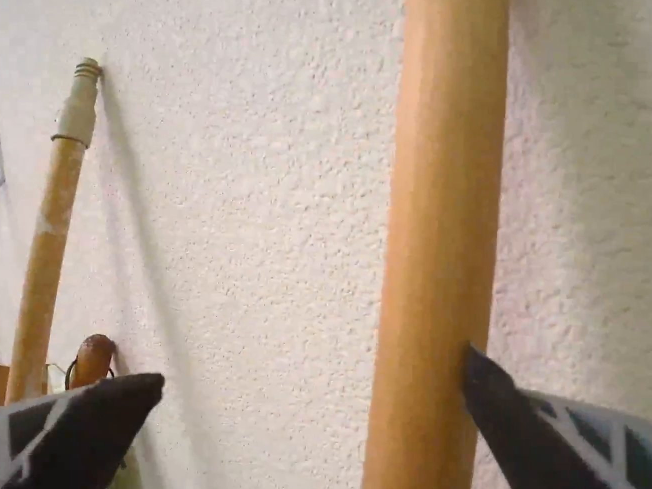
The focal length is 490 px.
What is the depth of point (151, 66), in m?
0.325
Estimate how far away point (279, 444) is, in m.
0.286
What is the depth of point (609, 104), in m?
0.142
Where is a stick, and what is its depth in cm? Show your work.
Location: (444, 208)
Endpoints: (384, 280), (491, 290)
Span in the image = √((491 - 384)² + (290 - 280)²) = 107 px
Physical span ≈ 2.9 cm
Distance from the camera = focal length · physical span / span in the image = 490 · 2.9 / 107 = 13.3 cm
